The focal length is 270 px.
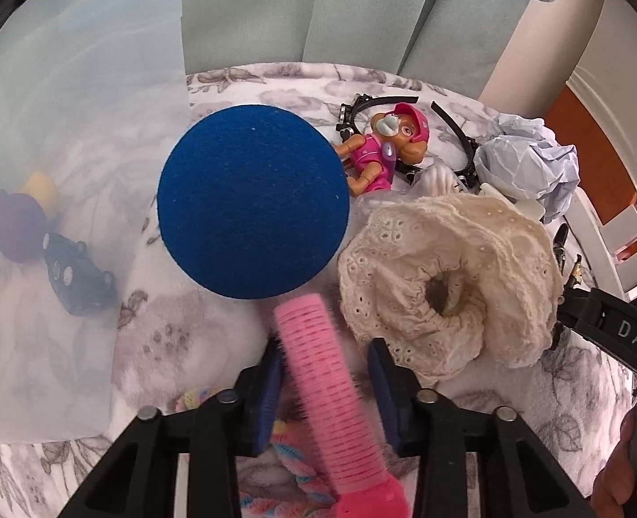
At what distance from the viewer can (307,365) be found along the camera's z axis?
98 millimetres

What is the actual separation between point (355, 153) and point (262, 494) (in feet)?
0.633

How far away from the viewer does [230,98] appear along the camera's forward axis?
0.748ft

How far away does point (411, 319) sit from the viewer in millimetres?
112

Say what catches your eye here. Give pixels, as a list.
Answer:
- pastel hair tie [298,481]
- black toy car [76,276]
- cream lace scrunchie [450,281]
- flowered blanket [570,392]

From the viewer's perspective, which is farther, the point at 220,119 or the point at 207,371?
the point at 207,371

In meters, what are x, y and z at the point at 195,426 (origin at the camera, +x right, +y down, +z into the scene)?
(-0.035, 0.046, 0.061)

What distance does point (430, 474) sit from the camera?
4.5 cm

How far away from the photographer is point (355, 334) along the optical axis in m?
0.119

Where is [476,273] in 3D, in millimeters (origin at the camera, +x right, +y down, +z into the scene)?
(61, 5, 94)

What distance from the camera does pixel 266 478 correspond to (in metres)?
0.091

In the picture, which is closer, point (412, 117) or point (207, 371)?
point (207, 371)

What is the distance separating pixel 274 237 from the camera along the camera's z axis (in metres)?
0.102

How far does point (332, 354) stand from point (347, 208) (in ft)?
0.189

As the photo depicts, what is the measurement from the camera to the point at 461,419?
6.2cm

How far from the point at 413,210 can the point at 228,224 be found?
0.070 meters

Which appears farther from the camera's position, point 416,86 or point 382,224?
point 416,86

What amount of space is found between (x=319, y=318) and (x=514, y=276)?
0.249ft
